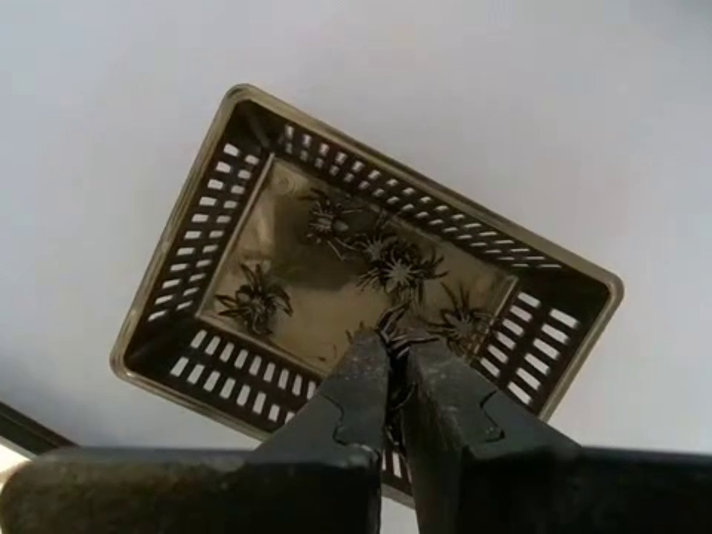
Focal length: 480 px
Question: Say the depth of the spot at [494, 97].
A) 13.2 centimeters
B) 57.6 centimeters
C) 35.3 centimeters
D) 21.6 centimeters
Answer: D)

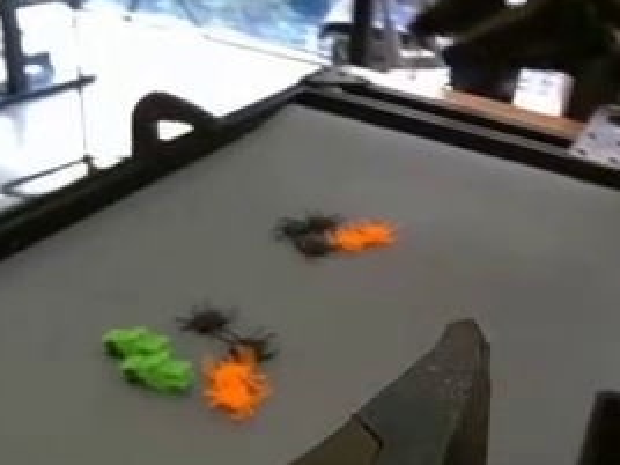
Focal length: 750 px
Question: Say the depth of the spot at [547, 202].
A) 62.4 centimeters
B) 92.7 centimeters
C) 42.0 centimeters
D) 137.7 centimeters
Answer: A)

